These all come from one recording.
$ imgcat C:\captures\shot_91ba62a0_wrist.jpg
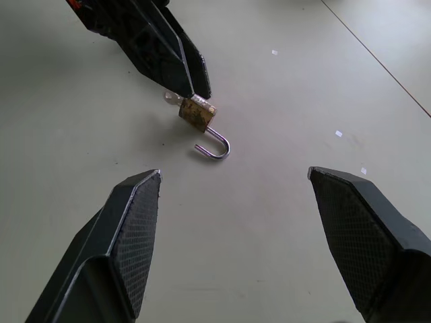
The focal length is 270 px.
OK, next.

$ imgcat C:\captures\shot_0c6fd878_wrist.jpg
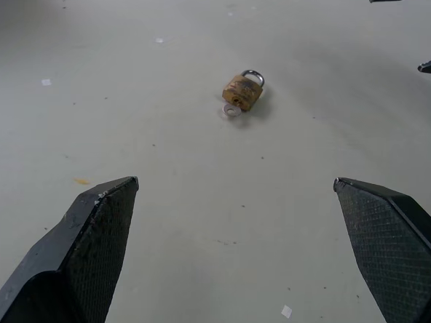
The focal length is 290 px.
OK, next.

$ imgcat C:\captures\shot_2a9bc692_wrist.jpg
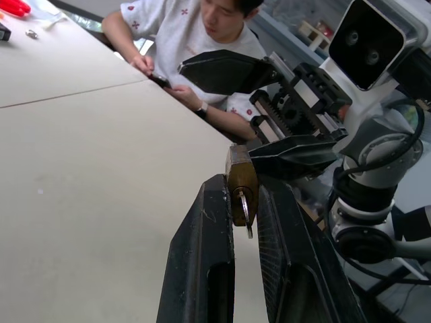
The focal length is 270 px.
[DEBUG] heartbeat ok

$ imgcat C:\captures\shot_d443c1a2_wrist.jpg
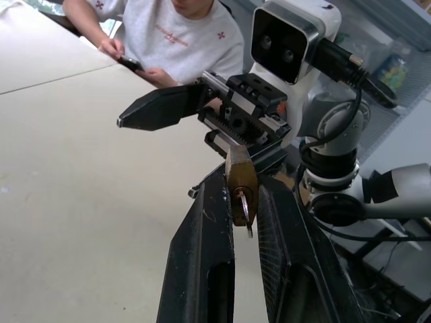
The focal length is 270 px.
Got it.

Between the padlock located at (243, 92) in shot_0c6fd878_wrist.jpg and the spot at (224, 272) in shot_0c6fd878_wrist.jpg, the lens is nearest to the spot at (224, 272) in shot_0c6fd878_wrist.jpg.
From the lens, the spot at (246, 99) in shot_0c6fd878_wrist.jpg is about 21 centimeters away.
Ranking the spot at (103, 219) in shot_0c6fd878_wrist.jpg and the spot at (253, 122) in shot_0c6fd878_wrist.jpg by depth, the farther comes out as the spot at (253, 122) in shot_0c6fd878_wrist.jpg.
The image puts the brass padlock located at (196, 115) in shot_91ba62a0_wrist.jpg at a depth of 18 centimeters.
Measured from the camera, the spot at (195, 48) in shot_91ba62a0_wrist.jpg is 16 centimeters away.
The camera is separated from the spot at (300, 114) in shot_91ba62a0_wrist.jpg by 22 centimeters.
